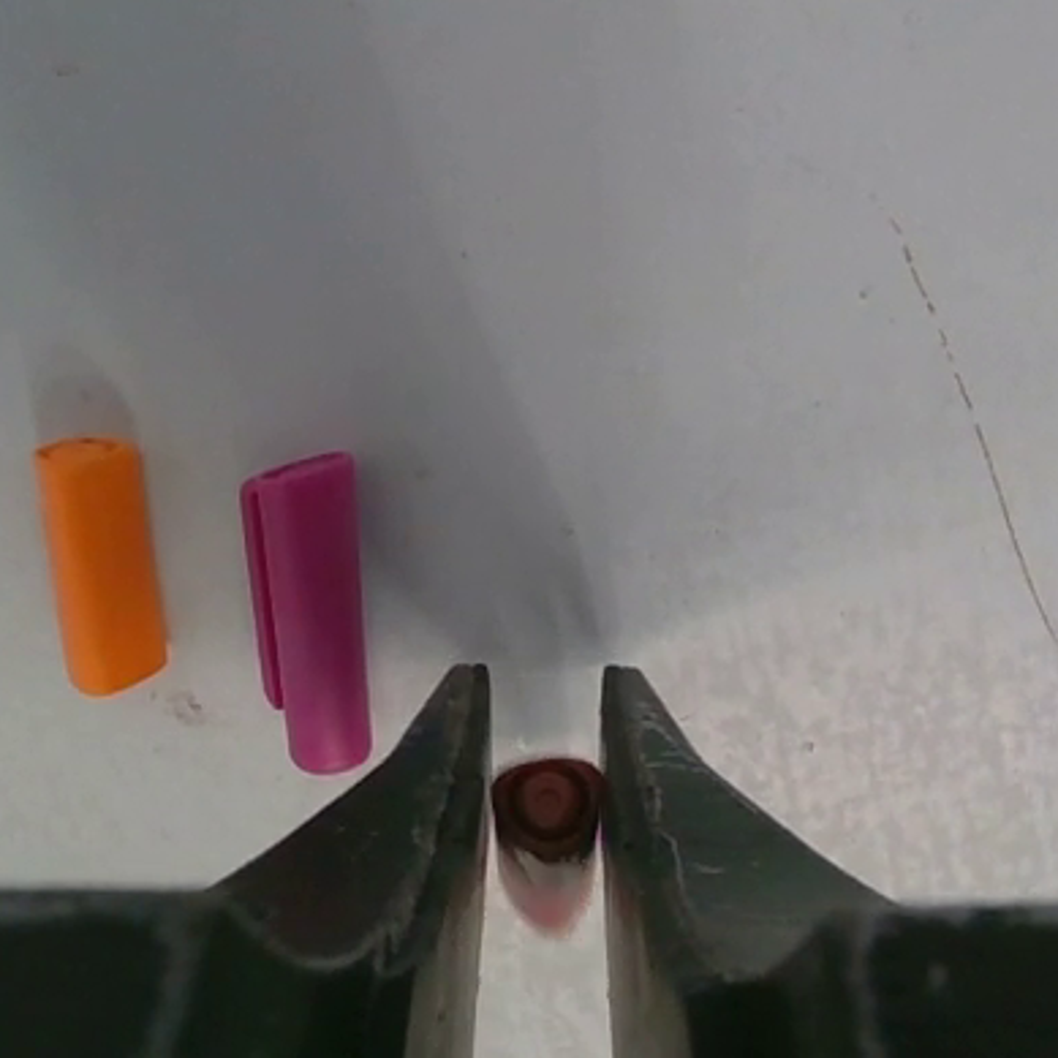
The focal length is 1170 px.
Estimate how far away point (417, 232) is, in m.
0.14
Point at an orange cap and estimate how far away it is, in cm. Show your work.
Position in the image: (88, 466)
Endpoints: (83, 439), (122, 686)
Span in the image = √((122 − 83)² + (686 − 439)²) = 250 px
Actual span ≈ 3.1 cm
Depth = focal length × actual span / span in the image = 1170 × 3.1 / 250 = 14.5 cm
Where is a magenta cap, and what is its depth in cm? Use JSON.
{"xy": [297, 499], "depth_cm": 13.8}
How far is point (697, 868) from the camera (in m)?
0.08
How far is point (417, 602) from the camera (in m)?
0.15
